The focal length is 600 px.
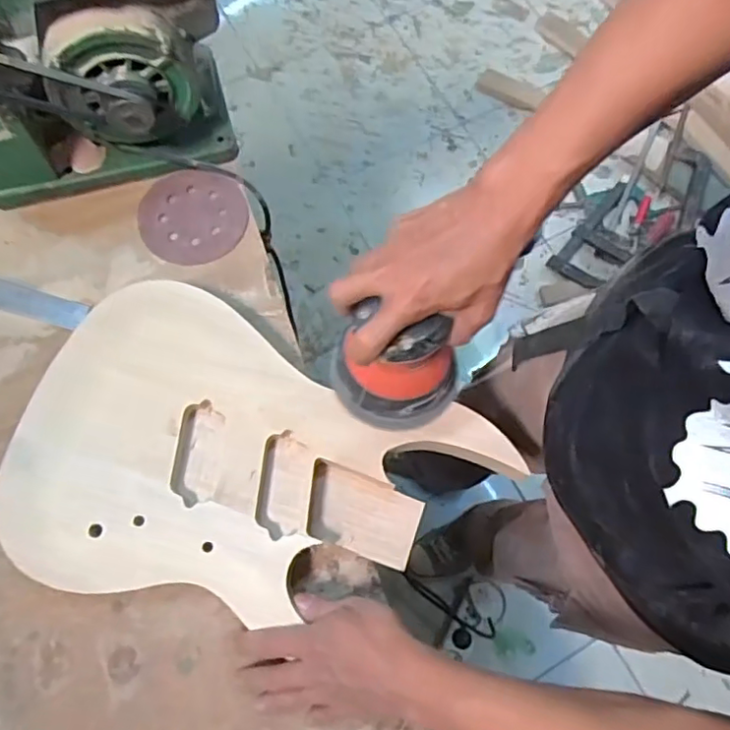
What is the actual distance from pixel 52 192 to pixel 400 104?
112.8 cm

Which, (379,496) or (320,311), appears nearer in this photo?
(379,496)

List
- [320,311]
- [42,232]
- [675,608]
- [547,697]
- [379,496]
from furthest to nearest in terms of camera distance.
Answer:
1. [320,311]
2. [42,232]
3. [379,496]
4. [675,608]
5. [547,697]

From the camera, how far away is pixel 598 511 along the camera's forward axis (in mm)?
451

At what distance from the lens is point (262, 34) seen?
5.168 feet

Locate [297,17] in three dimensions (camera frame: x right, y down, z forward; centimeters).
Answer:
(-18.2, -94.0, 161.4)

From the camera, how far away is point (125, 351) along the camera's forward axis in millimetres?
562

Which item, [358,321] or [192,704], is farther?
[192,704]

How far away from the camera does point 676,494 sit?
329 mm

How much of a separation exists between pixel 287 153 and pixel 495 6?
77.0cm

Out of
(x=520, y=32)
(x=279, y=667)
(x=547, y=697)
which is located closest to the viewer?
(x=547, y=697)

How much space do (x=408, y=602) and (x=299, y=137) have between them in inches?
44.43

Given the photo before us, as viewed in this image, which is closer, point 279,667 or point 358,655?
point 358,655

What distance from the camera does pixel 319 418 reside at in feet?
1.810

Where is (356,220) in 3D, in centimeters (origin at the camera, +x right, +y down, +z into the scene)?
(-2.1, -35.6, 147.5)

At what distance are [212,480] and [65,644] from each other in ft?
0.628

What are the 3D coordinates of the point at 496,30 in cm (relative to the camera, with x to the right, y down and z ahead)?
(36.5, -93.2, 166.1)

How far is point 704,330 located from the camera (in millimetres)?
326

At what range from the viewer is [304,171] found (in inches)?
58.63

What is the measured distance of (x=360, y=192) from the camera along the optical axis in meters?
1.489

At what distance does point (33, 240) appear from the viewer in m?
0.640

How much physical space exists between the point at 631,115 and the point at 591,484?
256mm

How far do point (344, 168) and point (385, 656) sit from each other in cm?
129.0
